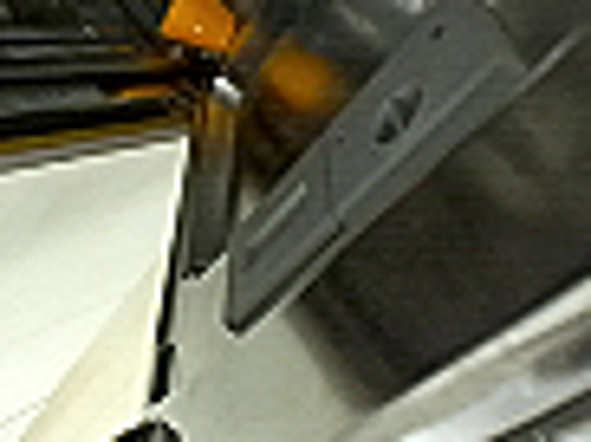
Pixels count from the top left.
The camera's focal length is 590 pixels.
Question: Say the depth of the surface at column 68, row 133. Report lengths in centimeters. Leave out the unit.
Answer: 56.2

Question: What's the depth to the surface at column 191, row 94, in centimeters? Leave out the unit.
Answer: 69.2

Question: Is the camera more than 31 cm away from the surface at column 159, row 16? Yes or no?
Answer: Yes.

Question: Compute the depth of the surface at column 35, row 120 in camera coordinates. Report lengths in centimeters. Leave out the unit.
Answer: 52.6

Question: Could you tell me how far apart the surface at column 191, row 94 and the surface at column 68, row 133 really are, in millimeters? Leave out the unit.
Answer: 176

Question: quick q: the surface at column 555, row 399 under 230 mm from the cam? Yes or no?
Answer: Yes.

